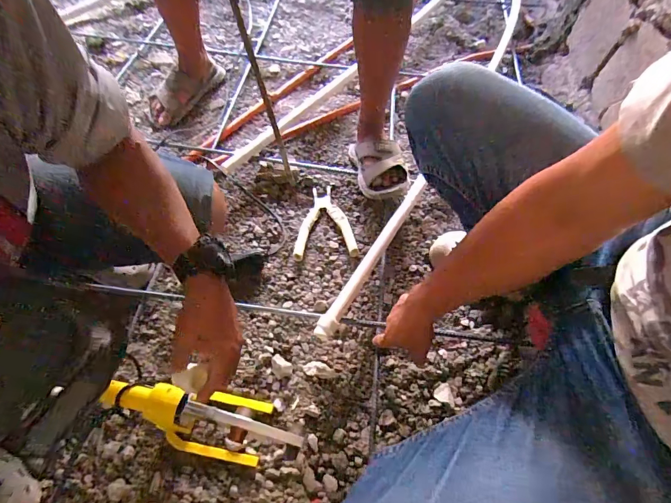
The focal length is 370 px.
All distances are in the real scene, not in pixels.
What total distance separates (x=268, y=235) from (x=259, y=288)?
0.422 ft

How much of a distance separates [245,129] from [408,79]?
0.49 meters

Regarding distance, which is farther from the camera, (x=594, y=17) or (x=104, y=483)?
(x=594, y=17)

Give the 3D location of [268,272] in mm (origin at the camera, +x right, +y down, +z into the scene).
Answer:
(-140, 45, 777)

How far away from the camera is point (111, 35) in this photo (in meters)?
1.11

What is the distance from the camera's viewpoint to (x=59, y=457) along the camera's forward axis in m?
0.59

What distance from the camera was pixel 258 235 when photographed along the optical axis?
2.685 ft

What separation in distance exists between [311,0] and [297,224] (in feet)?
3.00

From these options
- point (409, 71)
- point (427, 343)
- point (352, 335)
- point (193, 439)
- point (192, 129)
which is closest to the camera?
point (427, 343)

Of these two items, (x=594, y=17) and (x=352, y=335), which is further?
(x=594, y=17)

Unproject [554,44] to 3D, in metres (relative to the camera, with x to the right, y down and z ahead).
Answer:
(0.654, -0.621, 1.106)

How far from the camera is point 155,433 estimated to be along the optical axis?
1.989 ft

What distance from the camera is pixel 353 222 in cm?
83.2

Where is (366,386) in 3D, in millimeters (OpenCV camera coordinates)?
(55, 239, 654)

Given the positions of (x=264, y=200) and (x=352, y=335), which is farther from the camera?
(x=264, y=200)

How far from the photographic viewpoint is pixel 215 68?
1.05 meters

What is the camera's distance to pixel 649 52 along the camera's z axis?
32.00 inches

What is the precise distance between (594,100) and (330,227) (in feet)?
2.47

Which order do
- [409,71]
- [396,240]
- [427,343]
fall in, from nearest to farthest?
[427,343]
[396,240]
[409,71]

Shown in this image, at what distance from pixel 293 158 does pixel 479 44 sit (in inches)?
30.33

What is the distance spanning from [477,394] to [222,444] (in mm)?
439

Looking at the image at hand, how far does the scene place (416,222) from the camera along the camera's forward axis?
0.82m

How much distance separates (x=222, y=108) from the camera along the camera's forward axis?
100.4 centimetres
